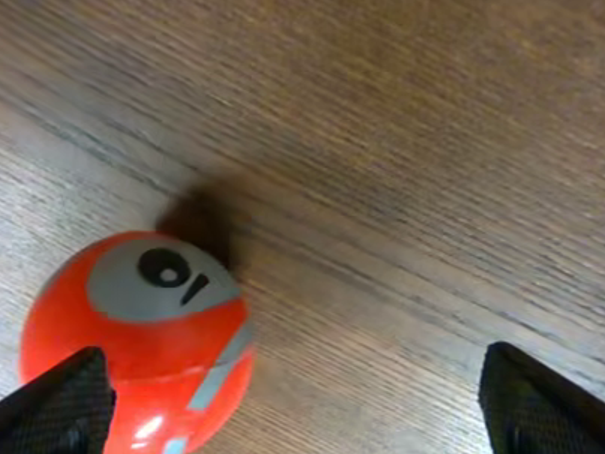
Q: How far is the red ball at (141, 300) in front of your fingers, counting only the gripper's forward direction (cm)?
A: 2.1
Q: What planar nudge makes the fingers point straight at the red ball (cm)? Count right and up as positive.
A: [-3.7, +0.0]
